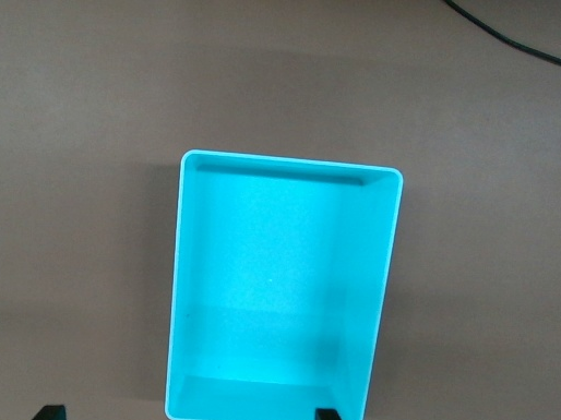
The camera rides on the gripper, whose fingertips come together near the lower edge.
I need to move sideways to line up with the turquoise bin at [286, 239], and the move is 10.1 cm to the right.
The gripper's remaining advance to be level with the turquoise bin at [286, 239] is 41.3 cm.
